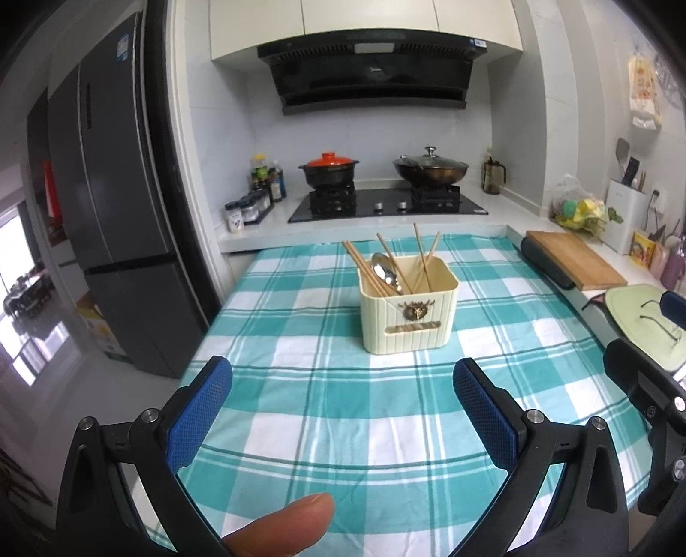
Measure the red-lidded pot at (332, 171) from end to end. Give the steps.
Physical size ≈ 20.4 cm
Opposite edges: (303, 170), (354, 168)
Size in the image = sqrt((354 - 303)^2 + (170 - 168)^2) = 51 px
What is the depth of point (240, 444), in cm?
32.0
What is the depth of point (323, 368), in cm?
44.3
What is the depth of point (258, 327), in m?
0.55
